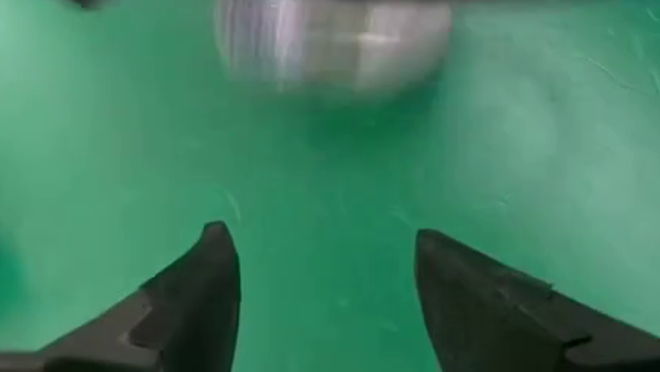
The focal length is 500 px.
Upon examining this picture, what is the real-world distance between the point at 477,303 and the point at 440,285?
0.52 inches

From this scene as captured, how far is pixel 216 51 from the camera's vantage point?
0.232 m

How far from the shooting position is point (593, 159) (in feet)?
0.596

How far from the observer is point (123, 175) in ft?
0.776

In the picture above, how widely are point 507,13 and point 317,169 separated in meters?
0.097

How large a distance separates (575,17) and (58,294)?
0.852 feet

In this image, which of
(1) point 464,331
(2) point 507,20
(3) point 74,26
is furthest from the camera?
(3) point 74,26

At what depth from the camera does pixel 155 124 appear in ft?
0.774

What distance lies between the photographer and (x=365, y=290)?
0.645 ft

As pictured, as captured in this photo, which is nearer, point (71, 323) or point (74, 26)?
point (71, 323)

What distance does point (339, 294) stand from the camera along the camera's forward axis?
0.199 m

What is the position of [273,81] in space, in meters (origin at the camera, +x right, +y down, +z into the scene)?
(-0.026, -0.047, 0.221)

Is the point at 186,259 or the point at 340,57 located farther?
the point at 340,57

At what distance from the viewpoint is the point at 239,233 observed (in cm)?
21.5

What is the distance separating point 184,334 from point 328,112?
15.8cm

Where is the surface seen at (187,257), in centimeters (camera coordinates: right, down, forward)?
(-2.6, 1.3, 8.8)

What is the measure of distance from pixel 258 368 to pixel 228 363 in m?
0.118

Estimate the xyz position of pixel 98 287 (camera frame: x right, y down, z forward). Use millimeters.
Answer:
(-112, 49, 231)

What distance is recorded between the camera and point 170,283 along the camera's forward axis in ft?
0.250

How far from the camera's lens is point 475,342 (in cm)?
8.2

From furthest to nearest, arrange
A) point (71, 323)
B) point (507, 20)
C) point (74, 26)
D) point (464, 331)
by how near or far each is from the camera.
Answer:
point (74, 26) > point (71, 323) > point (507, 20) > point (464, 331)

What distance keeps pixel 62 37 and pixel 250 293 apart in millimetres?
182

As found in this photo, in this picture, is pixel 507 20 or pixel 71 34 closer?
pixel 507 20
